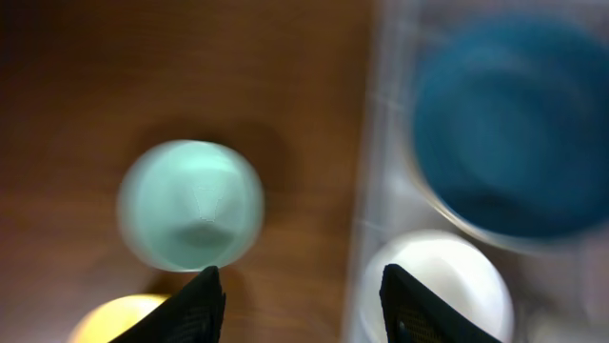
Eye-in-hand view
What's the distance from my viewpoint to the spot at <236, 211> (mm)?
325 millimetres.
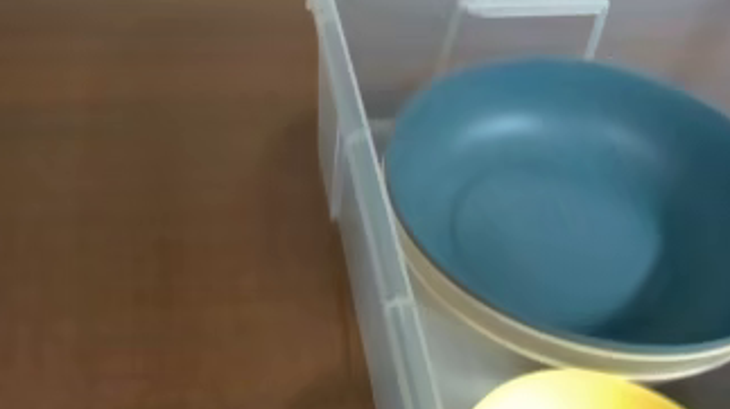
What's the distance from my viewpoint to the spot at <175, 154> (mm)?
466 millimetres.
